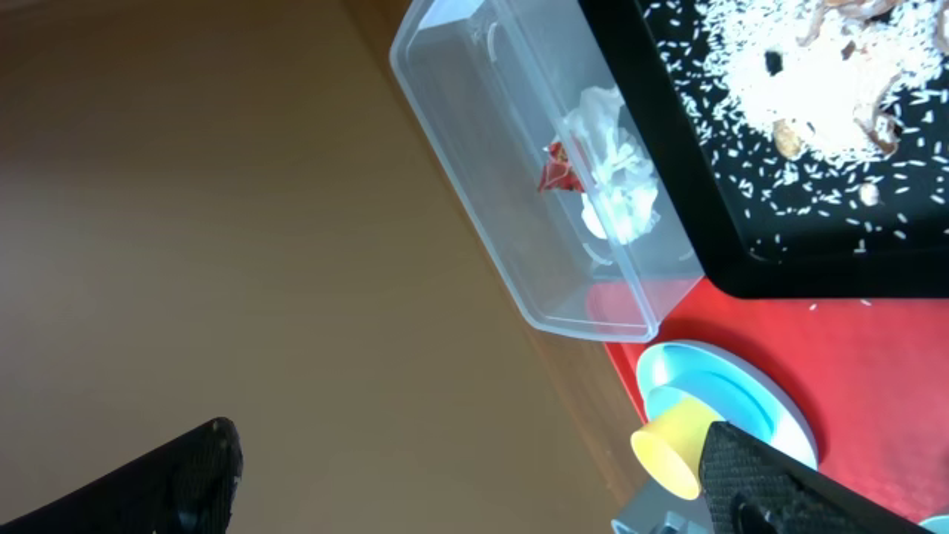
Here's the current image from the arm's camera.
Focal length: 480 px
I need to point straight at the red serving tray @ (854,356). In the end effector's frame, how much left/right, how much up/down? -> 27.9 centimetres to the right, 13.3 centimetres down
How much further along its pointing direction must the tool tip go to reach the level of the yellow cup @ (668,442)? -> 26.2 centimetres
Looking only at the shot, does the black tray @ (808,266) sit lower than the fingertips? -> no
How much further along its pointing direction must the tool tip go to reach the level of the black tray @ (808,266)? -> 23.5 centimetres
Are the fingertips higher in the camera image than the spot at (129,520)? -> yes
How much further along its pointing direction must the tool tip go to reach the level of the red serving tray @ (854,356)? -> 21.8 centimetres
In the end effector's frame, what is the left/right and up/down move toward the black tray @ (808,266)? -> 23.7 centimetres to the right, 6.9 centimetres down
